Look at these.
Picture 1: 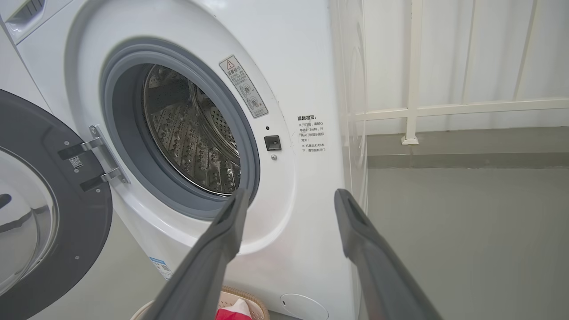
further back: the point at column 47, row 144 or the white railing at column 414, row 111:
the white railing at column 414, row 111
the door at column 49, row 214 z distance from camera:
375mm
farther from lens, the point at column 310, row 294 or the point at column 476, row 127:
the point at column 476, row 127
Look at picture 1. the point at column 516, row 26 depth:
691mm
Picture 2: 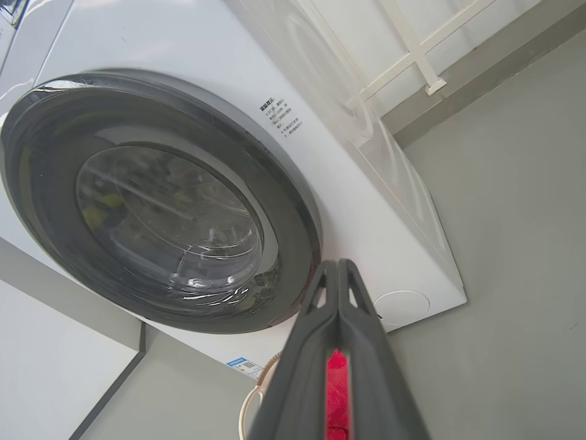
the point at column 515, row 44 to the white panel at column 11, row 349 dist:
2283mm
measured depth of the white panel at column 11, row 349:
1396mm
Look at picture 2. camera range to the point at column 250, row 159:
329mm
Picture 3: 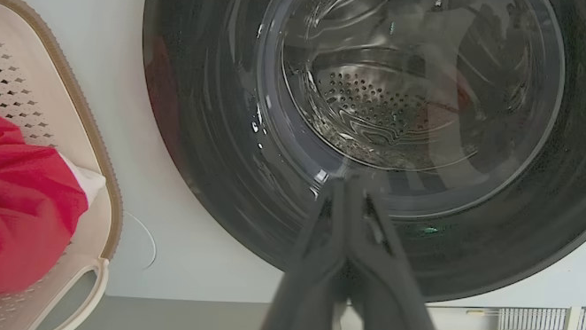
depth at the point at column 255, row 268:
546mm
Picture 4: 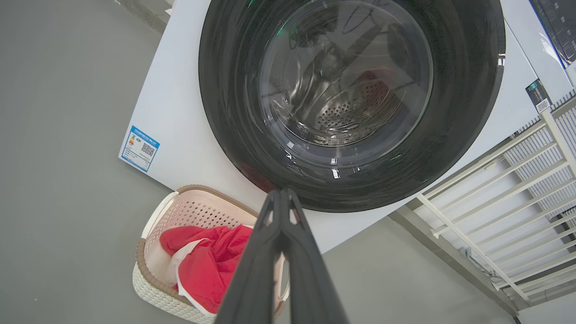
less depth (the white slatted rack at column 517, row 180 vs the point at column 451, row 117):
the point at column 451, row 117
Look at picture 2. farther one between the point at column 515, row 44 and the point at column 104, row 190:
the point at column 515, row 44
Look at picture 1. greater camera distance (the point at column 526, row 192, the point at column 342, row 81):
the point at column 526, row 192
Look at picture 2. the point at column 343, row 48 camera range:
969mm
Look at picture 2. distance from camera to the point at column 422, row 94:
1015mm
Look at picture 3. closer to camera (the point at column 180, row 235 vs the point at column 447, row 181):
the point at column 447, row 181
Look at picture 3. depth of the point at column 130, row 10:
408mm
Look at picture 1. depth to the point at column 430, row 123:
968mm
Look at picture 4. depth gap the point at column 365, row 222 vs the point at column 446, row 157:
157mm
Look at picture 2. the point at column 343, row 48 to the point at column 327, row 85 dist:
671mm
